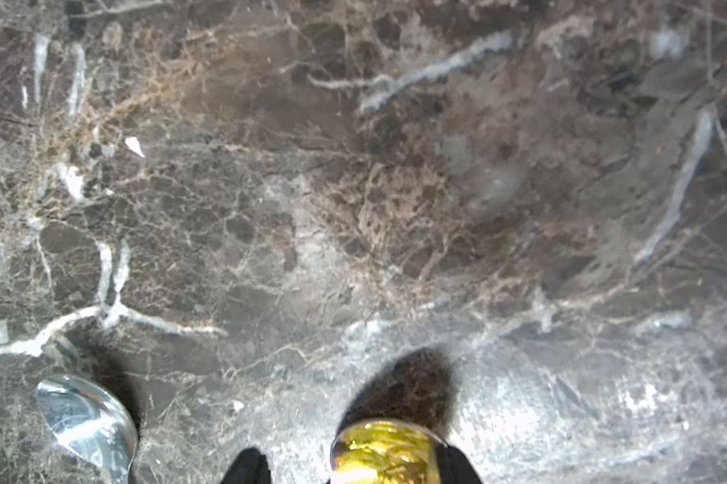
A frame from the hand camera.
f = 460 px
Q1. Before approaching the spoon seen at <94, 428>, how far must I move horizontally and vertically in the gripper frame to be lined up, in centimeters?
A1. 9.9 to the left, 6.6 down

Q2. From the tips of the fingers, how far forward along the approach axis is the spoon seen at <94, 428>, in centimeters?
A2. 6.0

